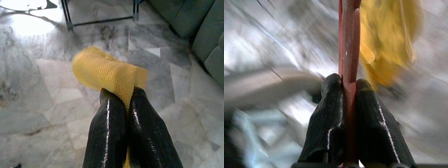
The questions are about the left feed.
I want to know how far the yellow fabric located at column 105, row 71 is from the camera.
7.5 cm.

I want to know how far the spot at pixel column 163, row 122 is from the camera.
6.3 cm.

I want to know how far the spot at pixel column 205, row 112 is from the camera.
84.3 cm.

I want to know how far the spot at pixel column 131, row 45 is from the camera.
106.7 cm.

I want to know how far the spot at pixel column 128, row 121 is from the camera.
6.4 cm.

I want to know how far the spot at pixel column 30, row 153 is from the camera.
64.9 cm.

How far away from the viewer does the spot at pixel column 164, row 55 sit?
104.6 cm.

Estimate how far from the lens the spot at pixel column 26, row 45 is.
99.4 cm.

